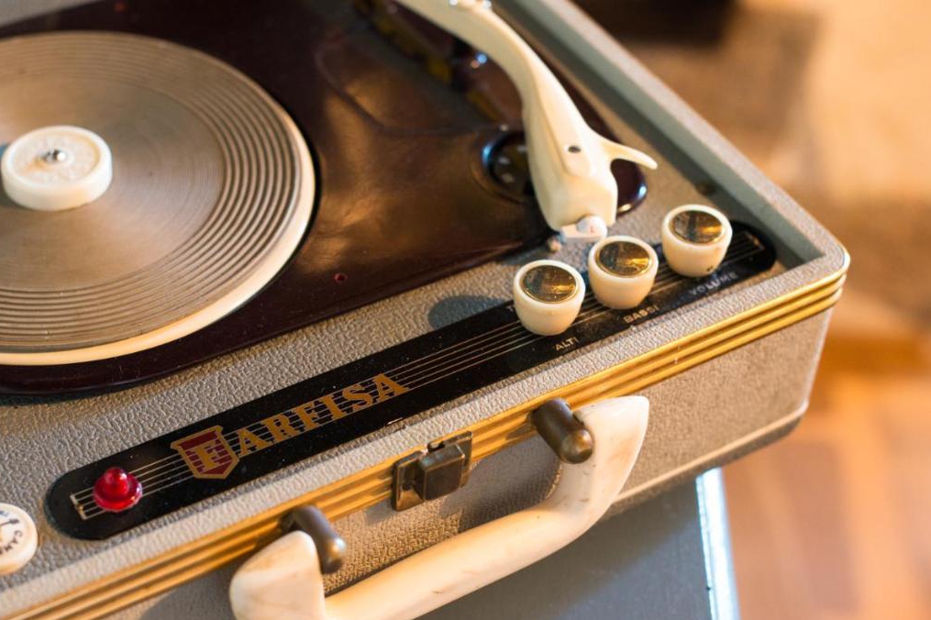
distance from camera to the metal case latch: 72.1 cm
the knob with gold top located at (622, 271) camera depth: 76.1 cm
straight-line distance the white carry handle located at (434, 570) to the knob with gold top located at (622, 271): 12.7 cm
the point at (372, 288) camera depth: 77.8 cm
